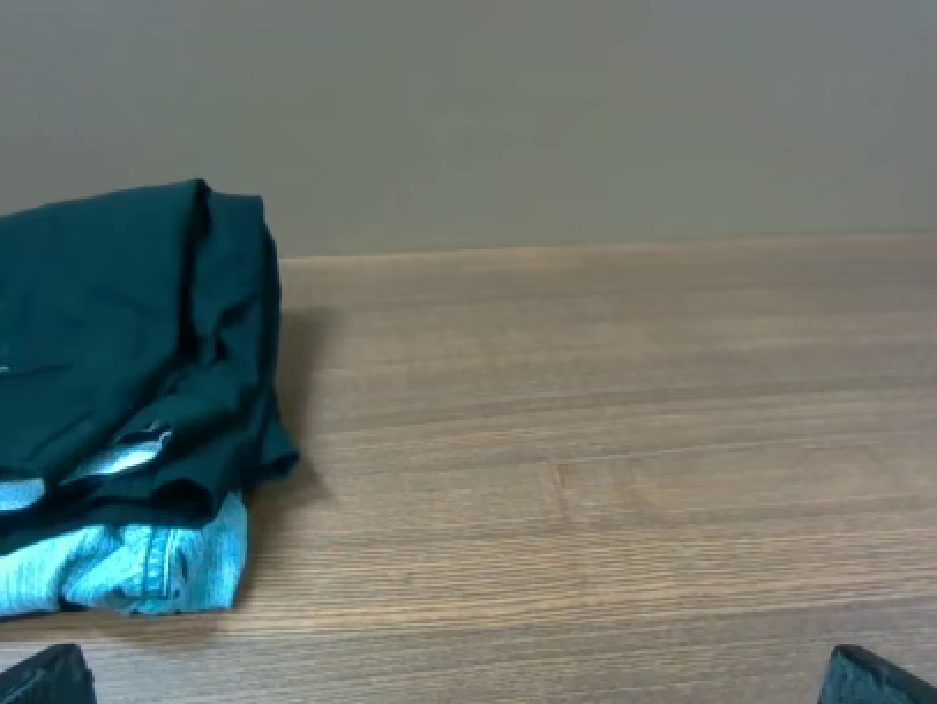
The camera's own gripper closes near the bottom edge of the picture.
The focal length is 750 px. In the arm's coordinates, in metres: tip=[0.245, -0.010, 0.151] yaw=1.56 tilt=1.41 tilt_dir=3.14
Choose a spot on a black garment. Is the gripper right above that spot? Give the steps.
Black garment: pixel (63, 331)
Spot straight below the gripper: below the picture
Gap right in the picture ≈ -0.213 m
Gap up in the picture ≈ 0.287 m
Picture right, in the arm's axes = (cos(yaw), sin(yaw)) = (cos(1.56), sin(1.56)) = (0.011, 1.000)
Picture up, in the arm's axes = (-sin(yaw), cos(yaw)) = (-1.000, 0.011)
Move = gap right × picture right + gap up × picture up = -0.213 × (0.011, 1.000) + 0.287 × (-1.000, 0.011) = (-0.289, -0.210) m
Goal = tip + move = (0.245, -0.010) + (-0.289, -0.210) = (-0.044, -0.220) m
Length of the move = √((-0.289)² + (-0.210)²) = 0.357 m
Lined up (within 0.02 m)? 0.357 ≥ 0.02, so no
